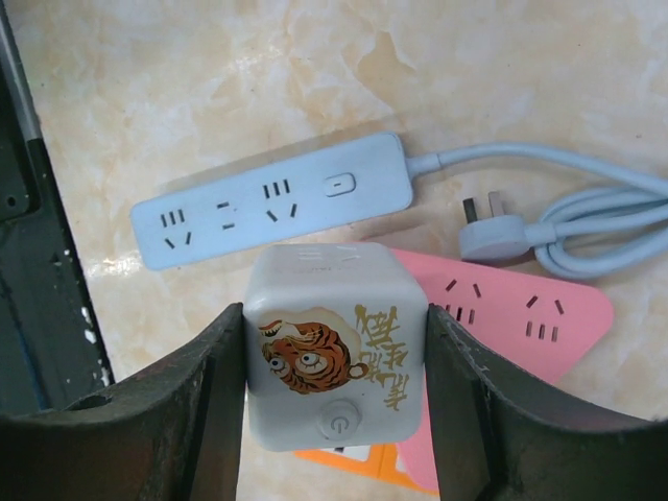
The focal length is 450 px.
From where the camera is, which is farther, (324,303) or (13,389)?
(13,389)

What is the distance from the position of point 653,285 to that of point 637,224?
0.154 feet

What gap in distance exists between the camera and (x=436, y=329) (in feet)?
0.402

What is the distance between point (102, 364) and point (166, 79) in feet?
0.687

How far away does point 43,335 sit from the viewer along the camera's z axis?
1.135ft

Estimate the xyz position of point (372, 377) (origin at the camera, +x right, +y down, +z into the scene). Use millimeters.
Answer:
(12, 38, 136)

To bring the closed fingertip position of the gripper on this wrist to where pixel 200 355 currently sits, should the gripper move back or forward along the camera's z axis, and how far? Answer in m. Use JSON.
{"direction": "back", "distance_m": 0.048}

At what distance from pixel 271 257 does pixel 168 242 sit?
144mm

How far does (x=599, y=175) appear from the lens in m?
0.241

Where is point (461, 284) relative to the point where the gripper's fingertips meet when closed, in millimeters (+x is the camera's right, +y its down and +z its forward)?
(65, -4, 86)

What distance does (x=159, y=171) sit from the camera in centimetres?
30.7

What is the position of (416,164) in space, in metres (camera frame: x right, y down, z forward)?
(0.046, -0.047, 0.247)

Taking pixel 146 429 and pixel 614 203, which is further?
pixel 614 203

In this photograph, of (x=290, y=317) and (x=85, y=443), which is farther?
(x=290, y=317)

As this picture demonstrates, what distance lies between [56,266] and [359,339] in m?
0.294

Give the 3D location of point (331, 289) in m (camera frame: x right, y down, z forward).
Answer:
(-0.001, 0.011, 0.130)

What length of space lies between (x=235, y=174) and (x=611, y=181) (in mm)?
211

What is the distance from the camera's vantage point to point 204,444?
88mm

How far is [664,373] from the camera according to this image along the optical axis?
245 millimetres

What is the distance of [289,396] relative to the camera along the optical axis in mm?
136

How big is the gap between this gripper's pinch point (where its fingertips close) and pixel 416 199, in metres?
0.137

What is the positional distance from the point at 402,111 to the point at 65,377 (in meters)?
0.313

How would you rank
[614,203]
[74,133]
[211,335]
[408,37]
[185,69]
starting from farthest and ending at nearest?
[74,133] → [185,69] → [408,37] → [614,203] → [211,335]

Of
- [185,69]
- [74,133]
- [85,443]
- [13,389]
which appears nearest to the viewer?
[85,443]

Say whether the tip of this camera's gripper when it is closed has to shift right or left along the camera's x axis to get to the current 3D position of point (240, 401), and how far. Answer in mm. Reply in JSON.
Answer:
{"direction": "left", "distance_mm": 27}

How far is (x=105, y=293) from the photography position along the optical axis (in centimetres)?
33.1

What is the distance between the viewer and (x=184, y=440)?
0.079 meters
